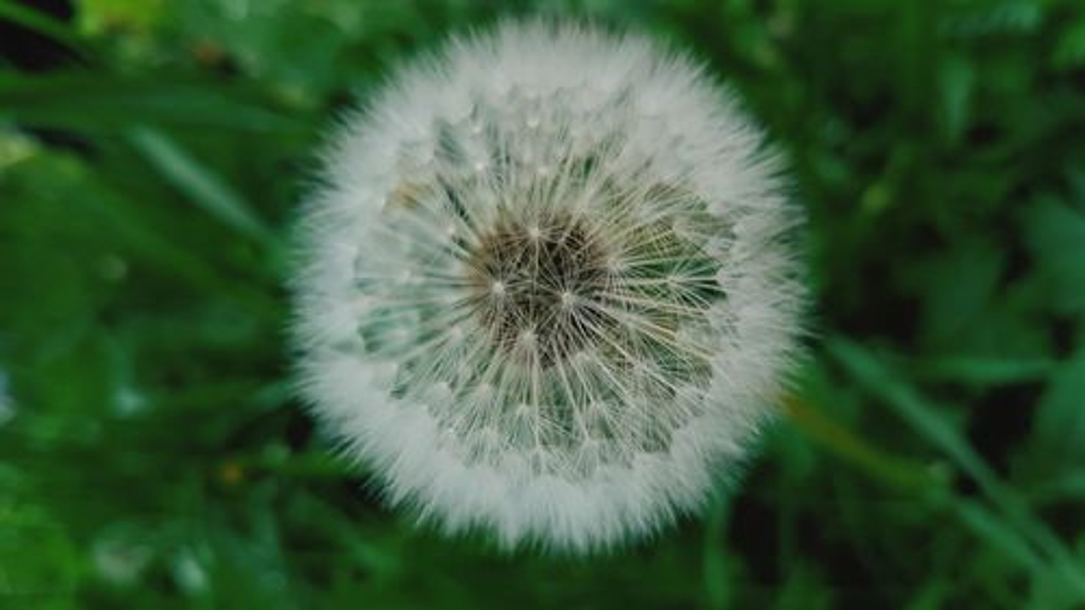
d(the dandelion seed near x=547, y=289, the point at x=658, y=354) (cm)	1.1
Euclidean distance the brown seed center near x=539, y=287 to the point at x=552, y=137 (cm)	1.4
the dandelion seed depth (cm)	18.7
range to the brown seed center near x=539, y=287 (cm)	18.7
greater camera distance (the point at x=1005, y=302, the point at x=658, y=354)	point at x=1005, y=302
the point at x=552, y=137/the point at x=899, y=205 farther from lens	point at x=899, y=205
